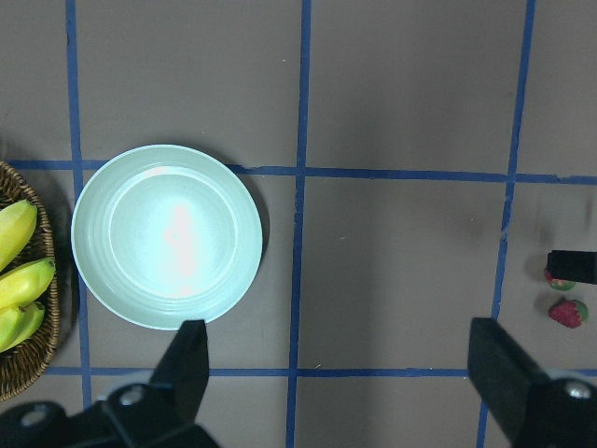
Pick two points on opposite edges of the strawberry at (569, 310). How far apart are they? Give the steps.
Actual size ≈ 3.1 cm
Edges: (563, 324), (575, 299)
Size in the image = √((575 - 563)² + (324 - 299)²) = 28 px
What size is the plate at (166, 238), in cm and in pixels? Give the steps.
Actual size ≈ 19.3 cm
Edges: (71, 237), (261, 237)
Size in the image = 261 - 71 = 190 px
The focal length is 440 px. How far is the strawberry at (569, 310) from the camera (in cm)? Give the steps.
Distance = focal length · actual size / size in the image = 440 · 3.1 / 28 = 48.7 cm
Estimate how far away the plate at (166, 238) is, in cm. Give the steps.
Distance = focal length · actual size / size in the image = 440 · 19.3 / 190 = 44.7 cm
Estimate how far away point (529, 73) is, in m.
0.471
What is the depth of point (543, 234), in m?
0.504
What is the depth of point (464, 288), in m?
0.509
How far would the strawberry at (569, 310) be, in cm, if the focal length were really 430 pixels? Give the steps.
Distance = focal length · actual size / size in the image = 430 · 3.1 / 28 = 47.6 cm
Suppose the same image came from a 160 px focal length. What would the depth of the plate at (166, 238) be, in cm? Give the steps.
Distance = focal length · actual size / size in the image = 160 · 19.3 / 190 = 16.3 cm
